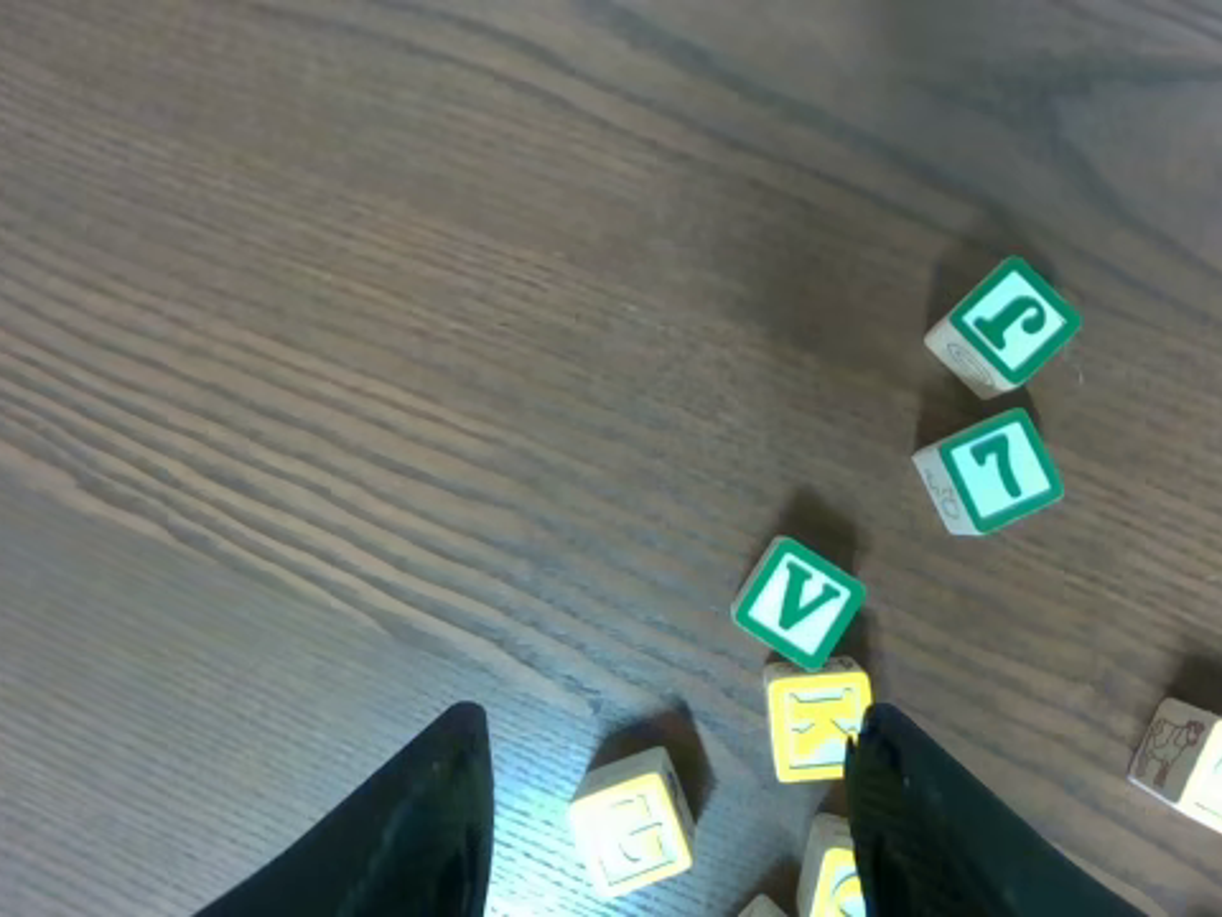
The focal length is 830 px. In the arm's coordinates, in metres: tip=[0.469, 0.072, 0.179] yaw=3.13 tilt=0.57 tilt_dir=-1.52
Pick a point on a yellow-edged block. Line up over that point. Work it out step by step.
Yellow-edged block: at (818, 699)
Spot straight below the gripper: (680, 622)
Offset right in the picture ≈ 0.042 m
Offset up in the picture ≈ -0.020 m
Picture right, in the arm's axes = (cos(yaw), sin(yaw)) = (cos(3.13), sin(3.13)) = (-1.000, 0.012)
Picture up, in the arm's axes = (-sin(yaw), cos(yaw)) = (-0.012, -1.000)
Move = offset right · picture right + offset up · picture up = 0.042 · (-1.000, 0.012) + (-0.020) · (-0.012, -1.000) = (-0.042, 0.021) m
New position = tip + move = (0.469, 0.072) + (-0.042, 0.021) = (0.427, 0.093) m
Length of the move = √((-0.042)² + 0.021²) = 0.047 m
Already lined up (within 0.02 m)? 0.047 ≥ 0.02, so no
